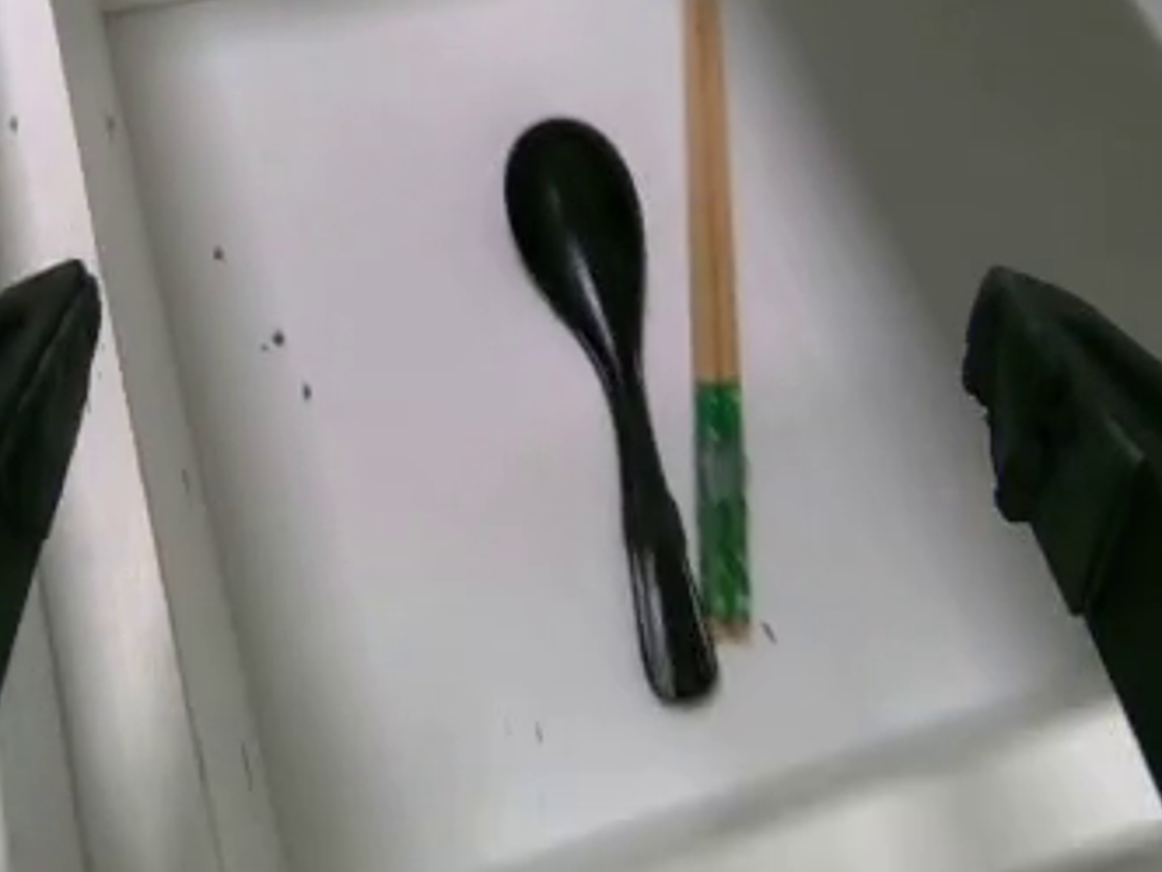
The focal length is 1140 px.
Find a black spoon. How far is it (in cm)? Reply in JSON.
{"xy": [579, 225], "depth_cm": 32.7}
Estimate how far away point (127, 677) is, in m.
0.169
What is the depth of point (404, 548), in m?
0.312
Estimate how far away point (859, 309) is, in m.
0.337
